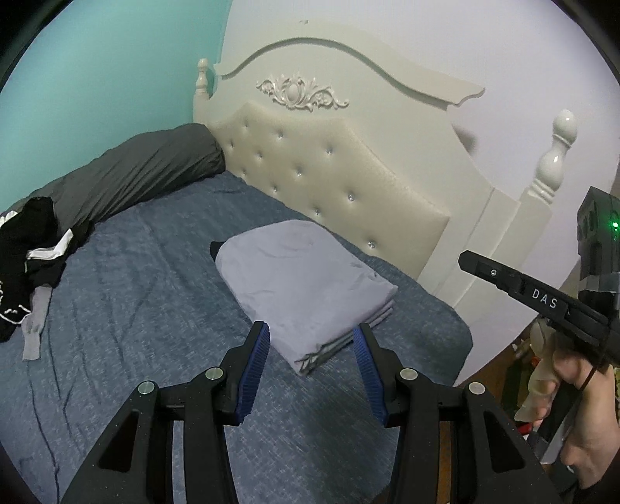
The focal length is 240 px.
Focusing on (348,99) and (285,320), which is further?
(348,99)

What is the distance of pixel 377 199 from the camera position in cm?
55.7

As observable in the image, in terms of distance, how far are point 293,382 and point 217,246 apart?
355mm

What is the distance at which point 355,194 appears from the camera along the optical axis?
592 mm

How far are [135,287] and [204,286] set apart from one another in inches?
7.78

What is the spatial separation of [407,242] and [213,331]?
1.593 feet

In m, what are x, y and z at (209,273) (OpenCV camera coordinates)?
(-0.261, 0.016, 0.561)

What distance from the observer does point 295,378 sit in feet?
1.283

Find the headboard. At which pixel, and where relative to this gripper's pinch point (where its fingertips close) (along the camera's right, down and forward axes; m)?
(333, 171), offset (0.056, -0.291, 0.473)

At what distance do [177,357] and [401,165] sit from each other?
2.067ft

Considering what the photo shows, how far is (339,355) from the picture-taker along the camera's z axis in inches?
16.92

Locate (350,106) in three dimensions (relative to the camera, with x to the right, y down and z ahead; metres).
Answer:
(0.093, -0.398, 0.492)

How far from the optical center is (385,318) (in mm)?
495

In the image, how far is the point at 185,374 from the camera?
0.367m

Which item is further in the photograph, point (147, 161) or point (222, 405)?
point (147, 161)

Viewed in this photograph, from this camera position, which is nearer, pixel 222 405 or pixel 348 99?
pixel 222 405

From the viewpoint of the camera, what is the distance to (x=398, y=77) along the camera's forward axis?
0.371 meters

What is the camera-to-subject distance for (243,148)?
809 mm

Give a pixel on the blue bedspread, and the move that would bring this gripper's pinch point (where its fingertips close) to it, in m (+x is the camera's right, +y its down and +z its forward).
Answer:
(136,310), offset (-0.412, 0.068, 0.309)
